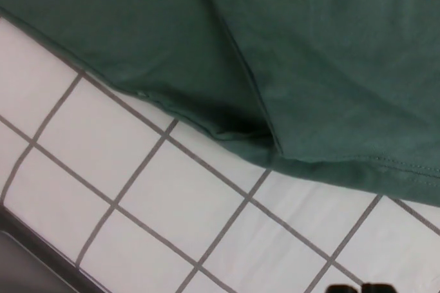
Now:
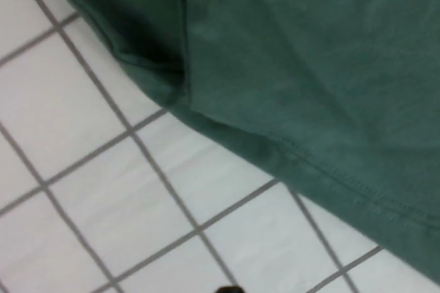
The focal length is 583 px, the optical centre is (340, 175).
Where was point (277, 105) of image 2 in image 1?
[355, 129]
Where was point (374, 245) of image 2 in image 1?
out of view
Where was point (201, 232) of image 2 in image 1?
[334, 261]
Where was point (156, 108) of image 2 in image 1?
[261, 171]
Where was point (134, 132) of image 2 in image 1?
[251, 197]
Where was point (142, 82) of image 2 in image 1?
[243, 153]
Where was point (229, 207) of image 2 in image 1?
[348, 232]
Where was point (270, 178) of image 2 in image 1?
[373, 195]
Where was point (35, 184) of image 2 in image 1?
[191, 267]
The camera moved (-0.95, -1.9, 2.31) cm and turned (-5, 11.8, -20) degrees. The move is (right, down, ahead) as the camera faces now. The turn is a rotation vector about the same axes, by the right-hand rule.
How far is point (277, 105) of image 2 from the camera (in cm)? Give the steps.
Same point in image 1: (355, 129)
Lens distortion: small
With the camera's turn undone = (355, 129) rotated by (5, -11.8, 20) degrees = (260, 64)
Parallax in y = 64 - 105 = -41 px
Pixels from centre = 64 - 175 = -111 px
Depth = (focal length * move down - pixels from centre * move ahead) / parallax = (583 * (-1.9) - (-111) * 2.31) / (-41) = (-1107.7 - (-256.41)) / (-41) = -851.29 / (-41) = 20.8 cm
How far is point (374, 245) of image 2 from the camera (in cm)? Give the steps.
Same point in image 1: out of view, so can't triangulate
Depth by eye: about 24.5 cm
